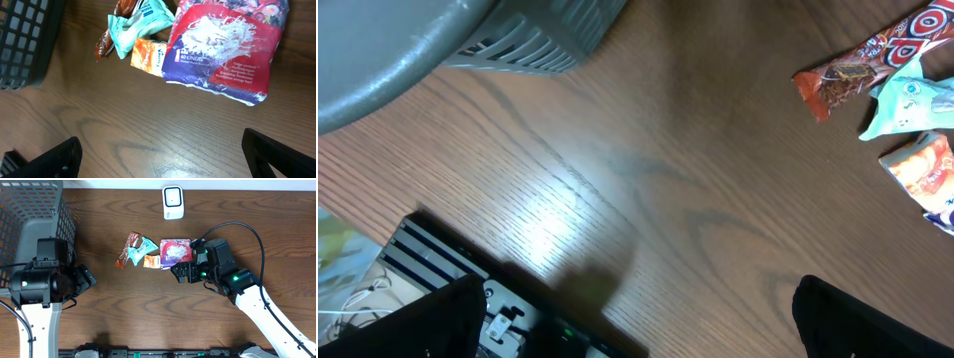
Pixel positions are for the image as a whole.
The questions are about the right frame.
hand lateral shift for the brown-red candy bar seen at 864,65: right: 21.0 cm
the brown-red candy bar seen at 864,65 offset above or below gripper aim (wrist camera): up: 3.7 cm
